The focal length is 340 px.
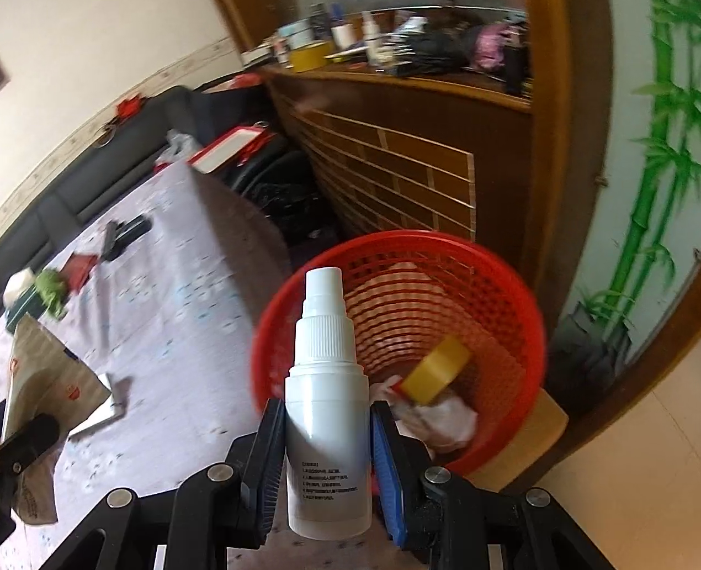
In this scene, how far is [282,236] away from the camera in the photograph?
1052 millimetres

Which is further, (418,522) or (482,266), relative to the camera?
(482,266)

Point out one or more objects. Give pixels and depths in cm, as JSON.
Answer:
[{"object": "yellow block", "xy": [436, 370], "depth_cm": 29.2}, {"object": "white spray bottle", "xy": [328, 415], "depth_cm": 10.0}, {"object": "red basket", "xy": [497, 282], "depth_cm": 24.5}]

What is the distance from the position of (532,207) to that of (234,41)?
4.937 feet

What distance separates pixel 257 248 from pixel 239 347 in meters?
0.590

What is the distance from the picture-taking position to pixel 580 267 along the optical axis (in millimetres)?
535

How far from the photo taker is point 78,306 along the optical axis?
0.439m

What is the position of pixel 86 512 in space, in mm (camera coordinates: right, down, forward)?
(-272, 230, 208)

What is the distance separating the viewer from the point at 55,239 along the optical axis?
3.935ft

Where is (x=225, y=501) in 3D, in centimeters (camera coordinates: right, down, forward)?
(-2.9, 5.1, 6.4)

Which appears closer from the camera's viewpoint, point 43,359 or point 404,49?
point 43,359

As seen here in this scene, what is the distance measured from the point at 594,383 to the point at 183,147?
1634 millimetres

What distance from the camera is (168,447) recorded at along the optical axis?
0.245m

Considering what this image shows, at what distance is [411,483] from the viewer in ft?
0.237

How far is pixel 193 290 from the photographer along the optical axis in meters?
0.367

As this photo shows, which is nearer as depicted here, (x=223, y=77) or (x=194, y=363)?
(x=194, y=363)

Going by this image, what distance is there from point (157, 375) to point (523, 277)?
0.552 meters

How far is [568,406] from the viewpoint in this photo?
29.01 inches
